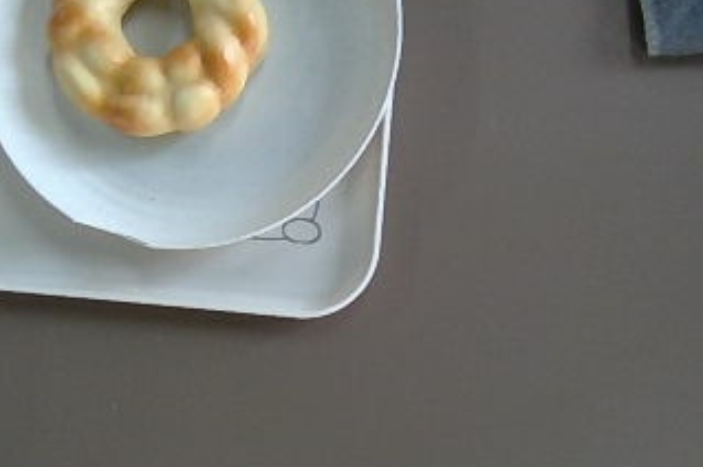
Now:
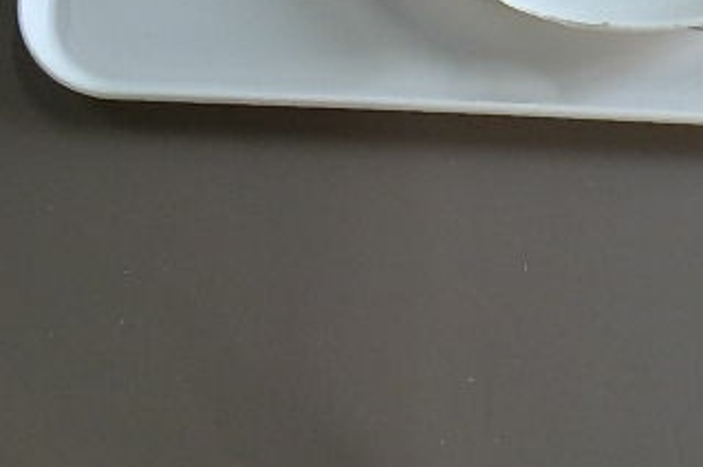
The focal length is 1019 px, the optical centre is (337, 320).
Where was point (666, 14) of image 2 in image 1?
[208, 230]
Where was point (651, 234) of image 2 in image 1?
[202, 387]
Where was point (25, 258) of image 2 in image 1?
out of view
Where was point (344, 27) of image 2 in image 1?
out of view
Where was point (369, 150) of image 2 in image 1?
[9, 318]
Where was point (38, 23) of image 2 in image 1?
out of view
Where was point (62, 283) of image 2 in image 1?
out of view
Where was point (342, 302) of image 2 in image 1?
out of view
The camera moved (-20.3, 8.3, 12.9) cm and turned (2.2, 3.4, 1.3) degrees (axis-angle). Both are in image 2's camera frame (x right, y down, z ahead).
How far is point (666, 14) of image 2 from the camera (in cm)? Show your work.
Same point in image 1: (208, 230)
Lens distortion: small
Without the rotation = (208, 230) rotated by (-2.2, -3.4, -1.3) degrees = (145, 272)
Disparity in x = 145 - 666 = -521 px
Pixels from centre = 145 - 337 = -192 px
Depth = (focal length * move right - pixels from centre * move ahead) / disparity = (1019 * (-20.3) - (-192) * 12.9) / (-521) = (-20685.7 - (-2476.8)) / (-521) = -18208.9 / (-521) = 34.9 cm
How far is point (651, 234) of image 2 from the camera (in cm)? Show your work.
Same point in image 1: (202, 387)
Lens distortion: small
Without the rotation = (202, 387) rotated by (-2.2, -3.4, -1.3) degrees = (141, 431)
Disparity in x = 141 - 651 = -510 px
Pixels from centre = 141 - 337 = -196 px
Depth = (focal length * move right - pixels from centre * move ahead) / disparity = (1019 * (-20.3) - (-196) * 12.9) / (-510) = (-20685.7 - (-2528.4)) / (-510) = -18157.3 / (-510) = 35.6 cm
